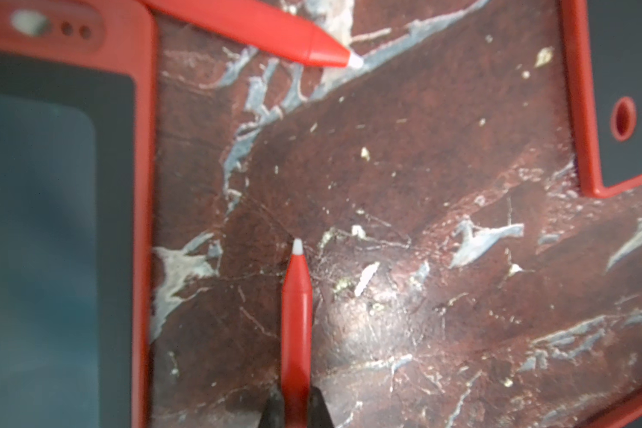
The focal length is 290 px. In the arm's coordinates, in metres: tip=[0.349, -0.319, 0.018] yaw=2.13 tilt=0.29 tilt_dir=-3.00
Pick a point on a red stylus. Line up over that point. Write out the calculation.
Red stylus: at (202, 3)
Where the gripper would land: (293, 395)
Error right in the image ≈ -0.023 m
Error up in the image ≈ 0.105 m
Image right, in the arm's axes = (cos(yaw), sin(yaw)) = (cos(2.13), sin(2.13)) = (-0.531, 0.848)
Image up, in the arm's axes = (-sin(yaw), cos(yaw)) = (-0.848, -0.531)
Move = error right · image right + error up · image up = -0.023 · (-0.531, 0.848) + 0.105 · (-0.848, -0.531) = (-0.077, -0.075) m
New position = tip + move = (0.349, -0.319) + (-0.077, -0.075) = (0.272, -0.394) m
Distance to move = √((-0.077)² + (-0.075)²) = 0.107 m
Lined up before the move (within 0.02 m)? 0.107 ≥ 0.02, so no
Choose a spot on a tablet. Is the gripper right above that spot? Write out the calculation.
Tablet: at (19, 95)
Where the gripper would land: (293, 395)
Error right in the image ≈ -0.065 m
Error up in the image ≈ 0.086 m
Image right, in the arm's axes = (cos(yaw), sin(yaw)) = (cos(2.13), sin(2.13)) = (-0.531, 0.848)
Image up, in the arm's axes = (-sin(yaw), cos(yaw)) = (-0.848, -0.531)
Move = error right · image right + error up · image up = -0.065 · (-0.531, 0.848) + 0.086 · (-0.848, -0.531) = (-0.038, -0.101) m
New position = tip + move = (0.349, -0.319) + (-0.038, -0.101) = (0.311, -0.420) m
Distance to move = √((-0.038)² + (-0.101)²) = 0.108 m
Lined up (within 0.02 m)? 0.108 ≥ 0.02, so no
